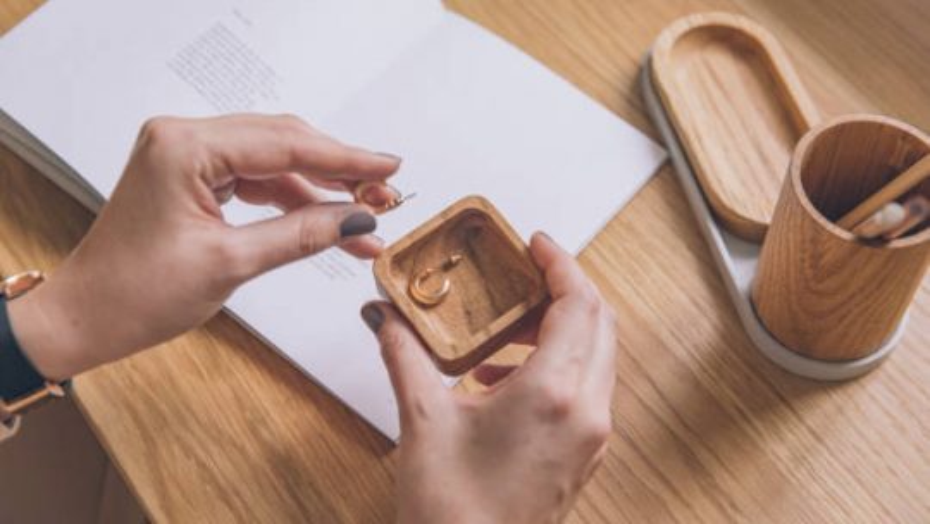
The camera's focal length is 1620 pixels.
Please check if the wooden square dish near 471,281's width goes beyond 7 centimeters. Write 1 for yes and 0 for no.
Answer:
0
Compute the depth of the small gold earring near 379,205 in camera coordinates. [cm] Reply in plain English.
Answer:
The small gold earring near 379,205 is at a depth of 67.0 centimeters.
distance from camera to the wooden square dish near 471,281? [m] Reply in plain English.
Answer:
The camera sees the wooden square dish near 471,281 at a depth of 0.632 meters.
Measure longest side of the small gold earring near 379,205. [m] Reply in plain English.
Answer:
The longest measurement of the small gold earring near 379,205 is around 0.026 meters.
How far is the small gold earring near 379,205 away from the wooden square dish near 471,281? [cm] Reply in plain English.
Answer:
The small gold earring near 379,205 and the wooden square dish near 471,281 sit about 6.1 centimeters from each other.
